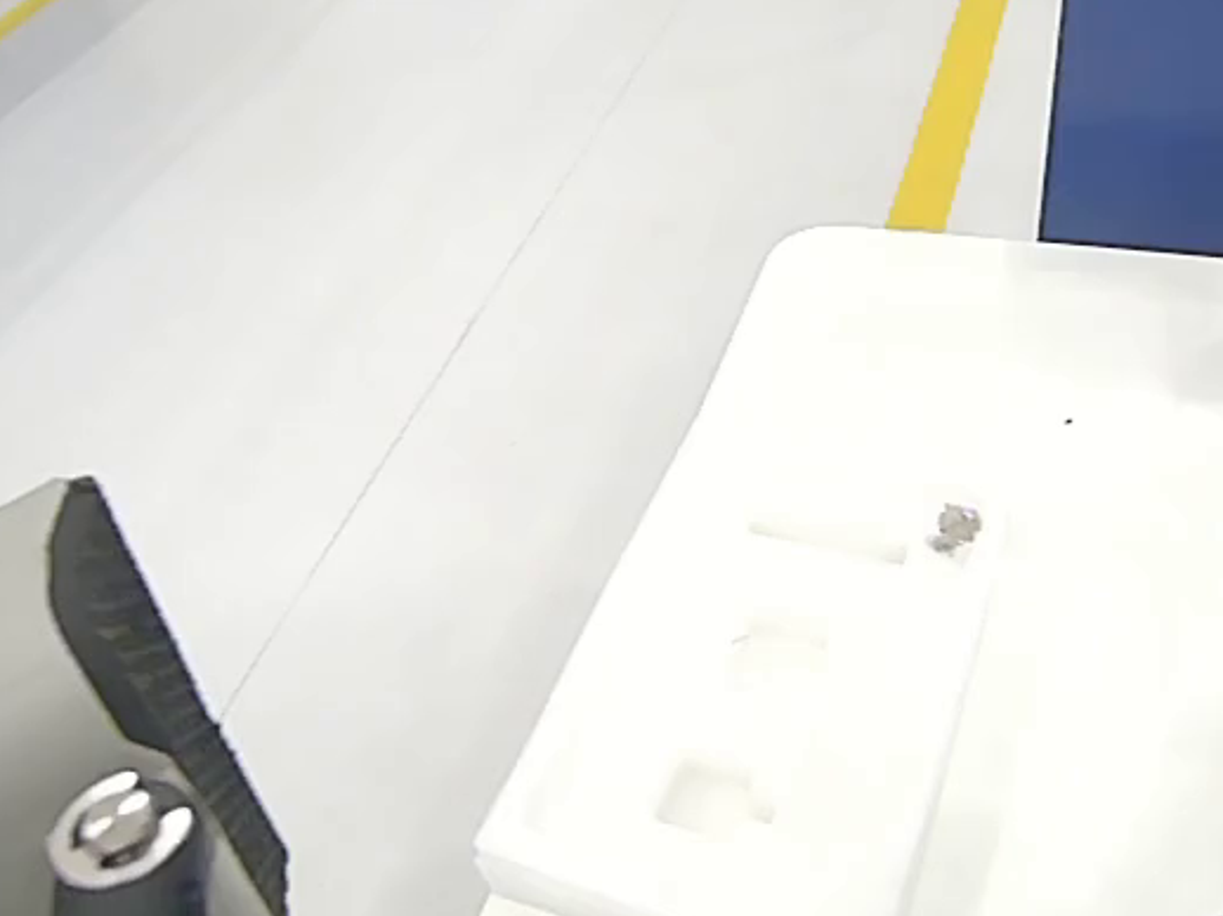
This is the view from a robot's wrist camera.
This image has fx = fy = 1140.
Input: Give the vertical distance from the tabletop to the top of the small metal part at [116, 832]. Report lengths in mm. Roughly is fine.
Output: 452
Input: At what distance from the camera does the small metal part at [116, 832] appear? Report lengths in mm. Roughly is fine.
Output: 79
